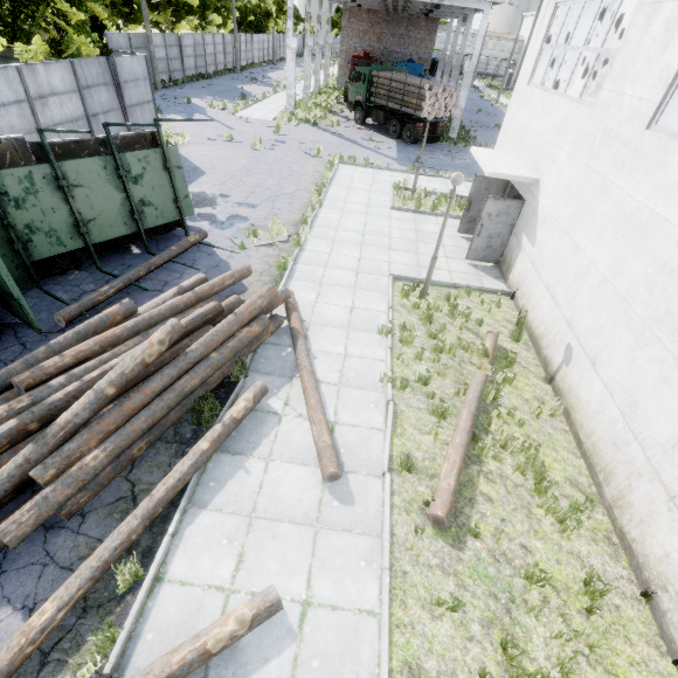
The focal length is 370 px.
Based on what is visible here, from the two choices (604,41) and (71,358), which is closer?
(71,358)

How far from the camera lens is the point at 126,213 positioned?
10666 mm

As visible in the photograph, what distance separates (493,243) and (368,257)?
422cm

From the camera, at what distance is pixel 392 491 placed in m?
6.14

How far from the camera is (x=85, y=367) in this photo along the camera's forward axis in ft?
21.2

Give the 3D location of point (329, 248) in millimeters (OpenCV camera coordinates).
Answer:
(-335, -3083, 12898)

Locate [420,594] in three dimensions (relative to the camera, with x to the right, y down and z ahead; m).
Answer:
(1.11, 3.50, 5.00)

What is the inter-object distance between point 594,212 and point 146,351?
9.32m

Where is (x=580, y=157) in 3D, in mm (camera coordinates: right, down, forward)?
(5700, -4279, 8933)

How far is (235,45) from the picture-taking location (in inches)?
1826

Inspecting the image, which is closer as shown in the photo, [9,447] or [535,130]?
[9,447]

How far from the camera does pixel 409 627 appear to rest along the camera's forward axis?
4.70 metres

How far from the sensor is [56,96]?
14065mm

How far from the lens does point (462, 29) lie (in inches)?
2800

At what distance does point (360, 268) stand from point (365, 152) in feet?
49.5

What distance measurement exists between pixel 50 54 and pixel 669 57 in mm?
23166

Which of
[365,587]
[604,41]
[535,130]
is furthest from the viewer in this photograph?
[535,130]

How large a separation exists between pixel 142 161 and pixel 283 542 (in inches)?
416

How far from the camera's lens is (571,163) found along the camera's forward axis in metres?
9.32

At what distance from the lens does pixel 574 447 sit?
7.24 metres

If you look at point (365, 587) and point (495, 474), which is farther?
point (495, 474)

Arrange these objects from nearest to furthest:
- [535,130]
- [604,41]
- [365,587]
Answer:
[365,587] → [604,41] → [535,130]

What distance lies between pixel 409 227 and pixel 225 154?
11.5m
